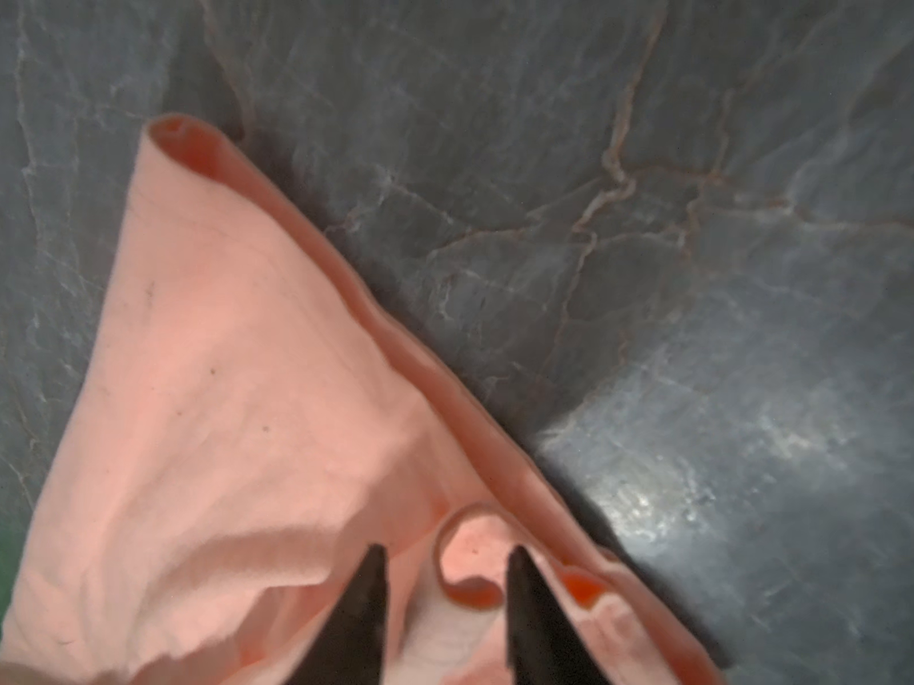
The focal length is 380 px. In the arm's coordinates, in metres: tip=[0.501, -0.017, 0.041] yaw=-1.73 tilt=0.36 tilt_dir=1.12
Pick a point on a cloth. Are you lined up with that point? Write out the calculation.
Cloth: pixel (275, 436)
Going straight down, the gripper lands at: (474, 484)
Error right in the picture: about -0.068 m
Error up in the picture: about 0.007 m
Picture right, in the arm's axes = (cos(yaw), sin(yaw)) = (cos(-1.73), sin(-1.73)) = (-0.159, -0.987)
Picture up, in the arm's axes = (-sin(yaw), cos(yaw)) = (0.987, -0.159)
Move = error right * picture right + error up * picture up = -0.068 * (-0.159, -0.987) + 0.007 * (0.987, -0.159) = (0.018, 0.066) m
New position = tip + move = (0.501, -0.017) + (0.018, 0.066) = (0.519, 0.049) m
Distance to move = sqrt(0.018^2 + 0.066^2) = 0.068 m
Lined up (within 0.02 m)? 0.068 >= 0.02, so no
